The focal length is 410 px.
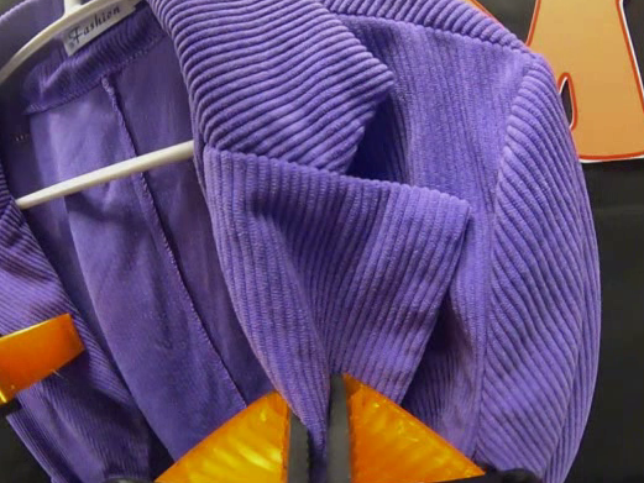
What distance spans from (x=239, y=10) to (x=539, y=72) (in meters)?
0.104

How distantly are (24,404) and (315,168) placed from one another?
25.6cm

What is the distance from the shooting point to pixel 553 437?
11.1 cm

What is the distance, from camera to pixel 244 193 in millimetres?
113

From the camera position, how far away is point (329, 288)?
12.6cm

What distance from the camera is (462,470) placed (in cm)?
7.6

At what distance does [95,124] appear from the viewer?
170mm

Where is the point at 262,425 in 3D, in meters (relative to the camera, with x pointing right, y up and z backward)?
(-0.016, -0.061, -0.102)

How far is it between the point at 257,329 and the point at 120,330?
13.1 cm

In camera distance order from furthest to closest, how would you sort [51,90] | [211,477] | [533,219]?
[51,90] > [533,219] > [211,477]

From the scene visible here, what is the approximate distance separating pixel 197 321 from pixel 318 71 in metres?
0.156

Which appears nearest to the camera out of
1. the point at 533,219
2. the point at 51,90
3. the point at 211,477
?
the point at 211,477

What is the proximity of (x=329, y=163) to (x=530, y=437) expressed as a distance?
131mm

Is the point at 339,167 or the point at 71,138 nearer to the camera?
the point at 339,167

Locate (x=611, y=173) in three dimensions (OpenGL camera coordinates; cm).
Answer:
(39.5, 9.4, -42.4)

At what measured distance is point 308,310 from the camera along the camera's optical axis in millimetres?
118

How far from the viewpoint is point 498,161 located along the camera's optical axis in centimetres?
11.1

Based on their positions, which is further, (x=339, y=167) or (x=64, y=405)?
(x=64, y=405)

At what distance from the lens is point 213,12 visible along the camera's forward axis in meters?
0.105

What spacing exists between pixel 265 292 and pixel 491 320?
0.070 metres

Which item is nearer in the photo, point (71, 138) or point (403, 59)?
point (403, 59)

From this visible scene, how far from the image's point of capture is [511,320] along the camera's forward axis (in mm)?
111

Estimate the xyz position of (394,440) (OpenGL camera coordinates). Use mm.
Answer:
(20, -61, -93)
